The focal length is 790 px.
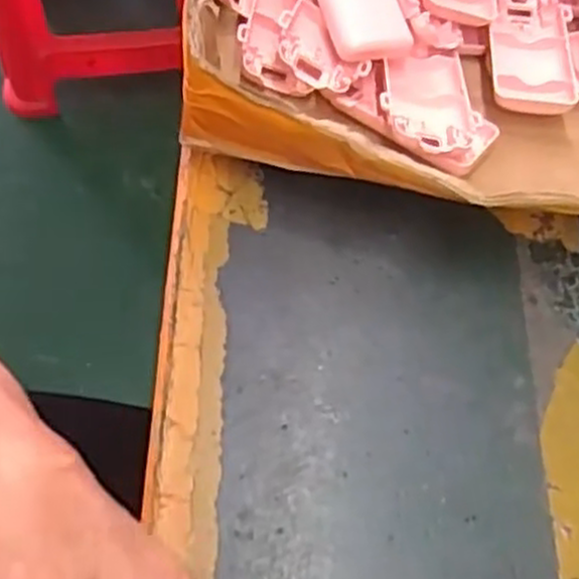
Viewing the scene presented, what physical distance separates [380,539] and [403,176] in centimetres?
15.4

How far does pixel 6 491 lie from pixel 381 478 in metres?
0.16

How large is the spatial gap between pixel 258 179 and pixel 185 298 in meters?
0.07

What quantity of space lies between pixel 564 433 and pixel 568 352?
0.04 metres

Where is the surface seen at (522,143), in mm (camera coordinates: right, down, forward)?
(127, -79, 419)

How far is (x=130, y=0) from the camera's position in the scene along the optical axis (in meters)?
1.27

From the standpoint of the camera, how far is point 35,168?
121.3cm

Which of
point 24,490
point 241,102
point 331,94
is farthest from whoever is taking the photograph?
point 331,94

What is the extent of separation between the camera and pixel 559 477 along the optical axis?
36.3 centimetres

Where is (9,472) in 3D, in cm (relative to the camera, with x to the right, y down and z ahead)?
(-8.8, 5.6, 27.4)

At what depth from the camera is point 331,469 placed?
1.188 feet

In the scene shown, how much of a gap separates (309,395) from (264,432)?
1.00 inches

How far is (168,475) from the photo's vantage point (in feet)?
1.18

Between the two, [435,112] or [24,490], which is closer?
[24,490]

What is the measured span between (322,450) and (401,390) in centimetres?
4.5

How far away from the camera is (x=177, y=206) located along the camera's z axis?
41.1 cm

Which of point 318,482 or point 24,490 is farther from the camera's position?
point 318,482

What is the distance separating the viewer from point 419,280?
0.40m

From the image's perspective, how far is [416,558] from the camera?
0.35 meters

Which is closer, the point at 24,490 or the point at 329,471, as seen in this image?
the point at 24,490

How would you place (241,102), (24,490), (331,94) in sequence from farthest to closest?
1. (331,94)
2. (241,102)
3. (24,490)

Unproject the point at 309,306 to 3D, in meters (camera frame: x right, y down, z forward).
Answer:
(0.010, 0.007, 0.391)

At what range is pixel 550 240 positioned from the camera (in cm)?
40.7
